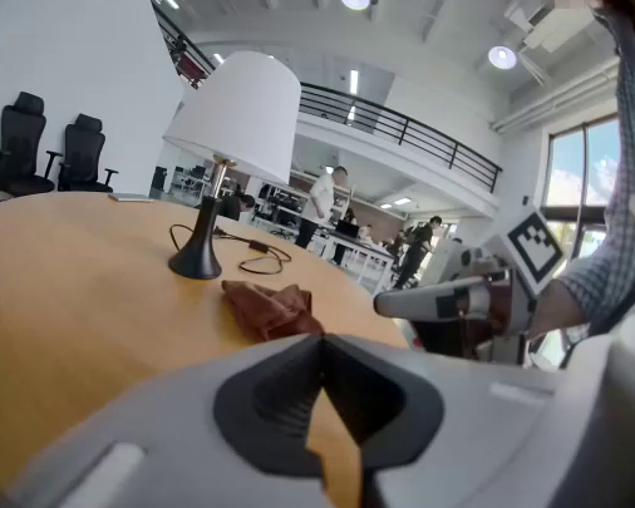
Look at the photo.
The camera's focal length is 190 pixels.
1. Along the viewing direction, how far away is the spot at pixel (147, 254)? A rough figure will do.
Approx. 265 millimeters.
2. Along the viewing direction, how far away is the spot at pixel (462, 198)? A rough figure will do.
Approx. 3181 millimeters.
3. Along the viewing direction, how far away is the spot at pixel (162, 274)? A rough figure will do.
Approx. 242 millimeters.
